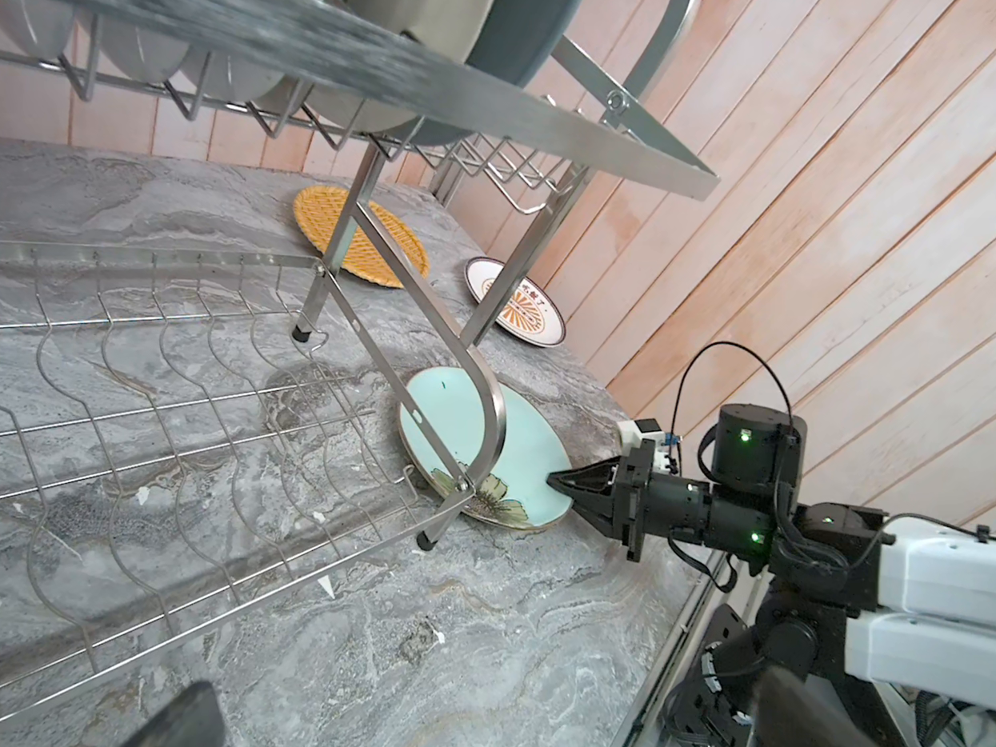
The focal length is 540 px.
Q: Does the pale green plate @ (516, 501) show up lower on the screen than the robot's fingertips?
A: no
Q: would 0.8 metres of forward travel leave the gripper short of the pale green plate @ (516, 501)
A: no
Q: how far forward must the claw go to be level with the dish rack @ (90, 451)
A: 0.245 metres
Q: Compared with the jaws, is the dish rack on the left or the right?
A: left
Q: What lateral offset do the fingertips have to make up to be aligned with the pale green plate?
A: 0.034 metres right
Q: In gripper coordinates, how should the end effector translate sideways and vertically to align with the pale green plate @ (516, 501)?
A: 0.034 metres right, 0.231 metres down
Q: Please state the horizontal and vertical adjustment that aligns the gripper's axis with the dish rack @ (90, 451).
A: 0.258 metres left, 0.100 metres down
